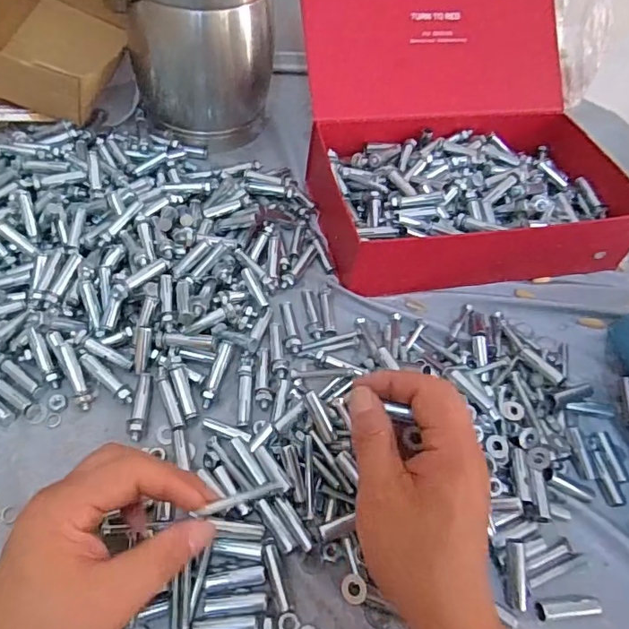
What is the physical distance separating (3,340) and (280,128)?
423 millimetres

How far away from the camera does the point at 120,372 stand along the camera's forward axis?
41.2 centimetres

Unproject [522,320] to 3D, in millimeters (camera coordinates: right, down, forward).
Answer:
(197, 5, 496)

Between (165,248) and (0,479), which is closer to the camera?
(0,479)

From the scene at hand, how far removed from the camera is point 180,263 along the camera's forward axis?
44.9cm

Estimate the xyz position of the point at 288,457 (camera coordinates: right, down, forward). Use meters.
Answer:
(-0.020, 0.101, 0.362)

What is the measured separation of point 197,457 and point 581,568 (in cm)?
27.8

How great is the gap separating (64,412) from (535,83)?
1.953ft

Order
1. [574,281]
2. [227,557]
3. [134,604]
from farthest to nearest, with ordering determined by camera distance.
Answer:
[574,281], [227,557], [134,604]

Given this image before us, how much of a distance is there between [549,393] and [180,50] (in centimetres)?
48.5

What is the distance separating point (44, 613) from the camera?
0.743ft

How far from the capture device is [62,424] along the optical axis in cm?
37.8

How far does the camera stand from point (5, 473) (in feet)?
1.15

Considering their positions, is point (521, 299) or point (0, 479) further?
point (521, 299)

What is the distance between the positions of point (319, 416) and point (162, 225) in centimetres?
22.9

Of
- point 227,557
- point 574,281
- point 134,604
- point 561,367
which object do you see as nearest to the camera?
point 134,604

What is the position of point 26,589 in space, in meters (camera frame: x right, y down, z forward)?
(-0.132, 0.126, 0.229)

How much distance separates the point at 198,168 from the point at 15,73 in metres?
0.21

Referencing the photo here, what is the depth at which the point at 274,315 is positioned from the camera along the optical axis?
45.8 cm

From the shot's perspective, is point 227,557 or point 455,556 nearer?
point 455,556

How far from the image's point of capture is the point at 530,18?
1.875 feet

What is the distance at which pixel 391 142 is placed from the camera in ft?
1.82

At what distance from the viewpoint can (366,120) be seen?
53.8 cm
